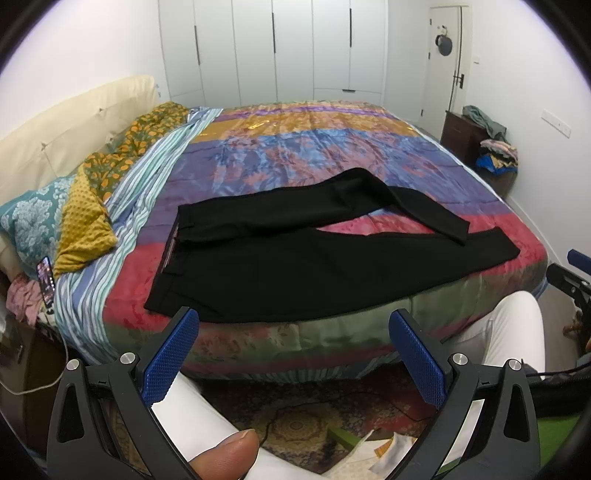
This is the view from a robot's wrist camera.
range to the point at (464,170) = 29.4 in
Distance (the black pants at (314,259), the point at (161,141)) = 36.6 in
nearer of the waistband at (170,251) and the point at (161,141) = the waistband at (170,251)
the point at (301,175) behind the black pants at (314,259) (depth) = 9.8 in
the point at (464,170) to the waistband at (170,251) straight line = 43.9 in
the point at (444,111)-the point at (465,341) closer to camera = the point at (465,341)
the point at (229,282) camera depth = 15.7 in
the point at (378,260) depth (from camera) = 17.1 in
